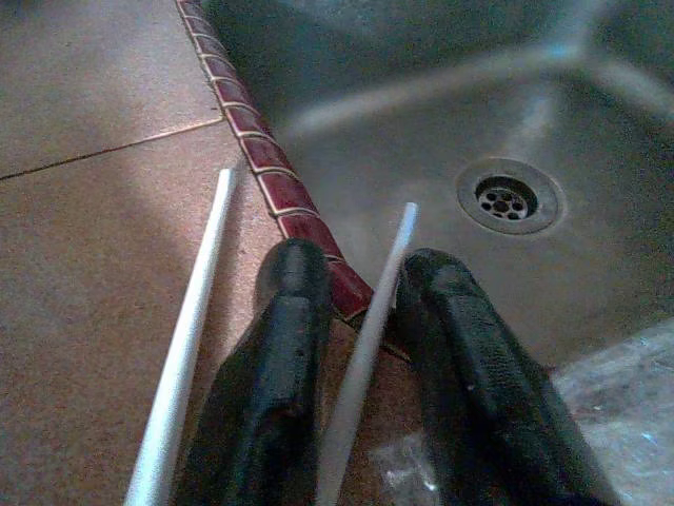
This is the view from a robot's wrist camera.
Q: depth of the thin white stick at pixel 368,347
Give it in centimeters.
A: 9.6 cm
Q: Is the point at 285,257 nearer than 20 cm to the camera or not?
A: yes
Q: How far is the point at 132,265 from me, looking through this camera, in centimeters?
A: 11.6 cm
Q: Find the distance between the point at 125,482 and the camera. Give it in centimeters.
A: 8.5 cm
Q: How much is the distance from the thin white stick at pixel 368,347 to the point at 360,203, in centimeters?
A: 23.9 cm
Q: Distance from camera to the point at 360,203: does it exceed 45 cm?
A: no
